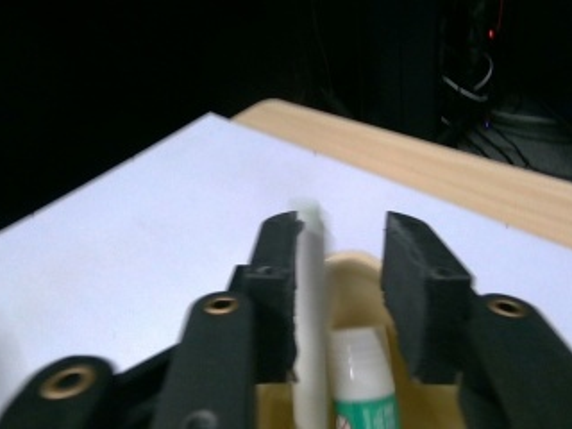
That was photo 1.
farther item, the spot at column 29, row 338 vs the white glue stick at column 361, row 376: The spot at column 29, row 338
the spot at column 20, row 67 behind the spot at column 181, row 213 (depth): 0.511 m
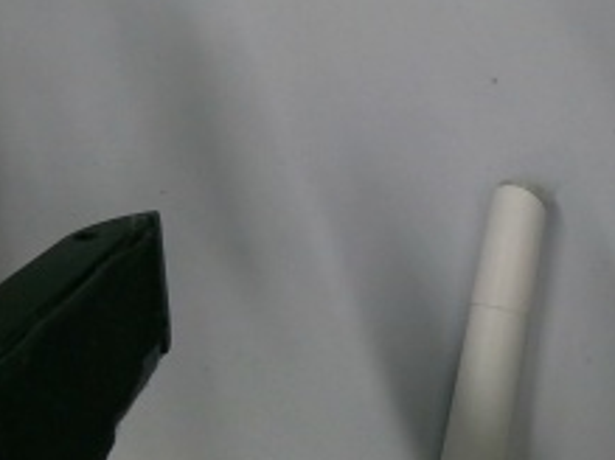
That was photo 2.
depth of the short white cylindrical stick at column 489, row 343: 0.130 m
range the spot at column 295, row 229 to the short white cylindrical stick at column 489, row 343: 0.054 m
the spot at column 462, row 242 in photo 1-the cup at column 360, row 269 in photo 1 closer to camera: The cup at column 360, row 269 in photo 1
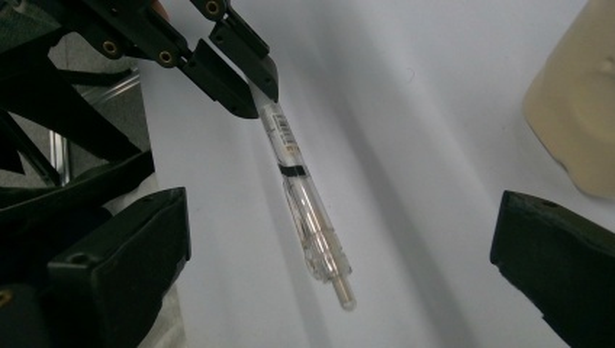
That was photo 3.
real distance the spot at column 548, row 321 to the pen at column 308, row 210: 0.078 m
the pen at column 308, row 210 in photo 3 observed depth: 0.123 m
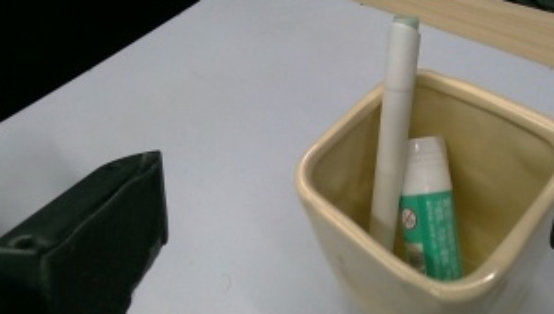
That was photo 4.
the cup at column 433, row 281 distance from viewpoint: 0.115 m
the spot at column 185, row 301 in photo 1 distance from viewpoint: 0.295 m
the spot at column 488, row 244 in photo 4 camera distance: 0.200 m
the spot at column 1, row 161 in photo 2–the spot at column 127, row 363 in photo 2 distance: 0.124 m
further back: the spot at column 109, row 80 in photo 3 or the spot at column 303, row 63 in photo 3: The spot at column 109, row 80 in photo 3
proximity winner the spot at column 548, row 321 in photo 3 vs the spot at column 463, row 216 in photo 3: The spot at column 548, row 321 in photo 3
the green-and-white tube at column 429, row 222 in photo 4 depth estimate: 0.175 m
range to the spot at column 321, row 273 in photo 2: 0.148 m
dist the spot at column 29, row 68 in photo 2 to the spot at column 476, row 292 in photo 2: 0.144 m
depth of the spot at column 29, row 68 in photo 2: 0.188 m
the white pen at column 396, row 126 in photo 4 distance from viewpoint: 0.164 m
